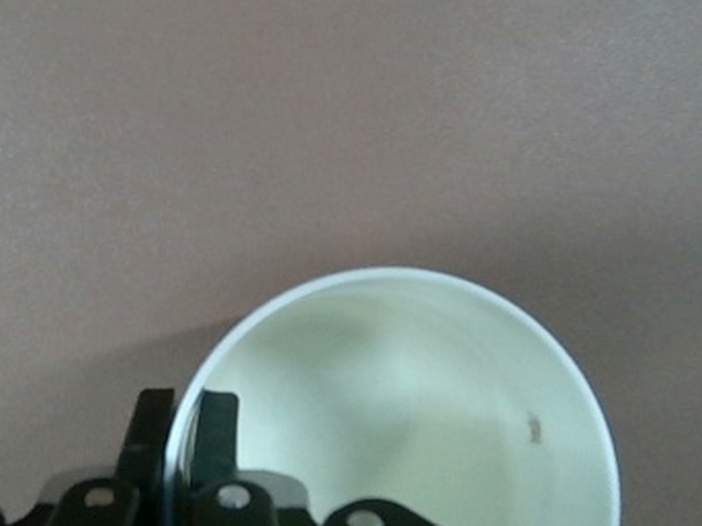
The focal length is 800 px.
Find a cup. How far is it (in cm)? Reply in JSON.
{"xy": [404, 385], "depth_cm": 19.0}
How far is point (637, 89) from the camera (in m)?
0.22
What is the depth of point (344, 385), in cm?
19.9
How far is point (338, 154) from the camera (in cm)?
22.2
